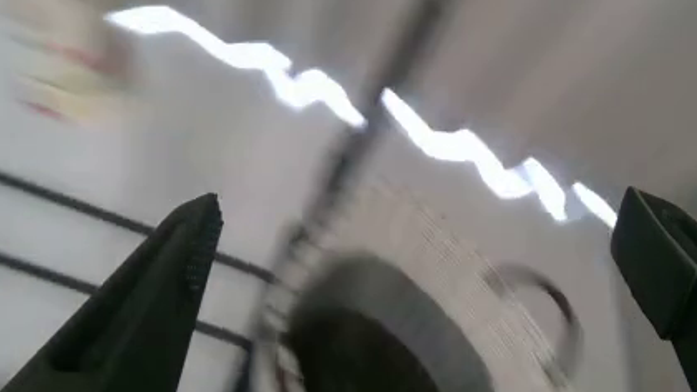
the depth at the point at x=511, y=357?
73.5 centimeters
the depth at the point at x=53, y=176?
105.6 centimeters
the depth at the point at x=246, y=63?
133.2 centimeters
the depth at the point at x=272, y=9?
129.0 centimeters
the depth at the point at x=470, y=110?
137.4 centimeters
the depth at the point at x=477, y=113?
137.9 centimeters
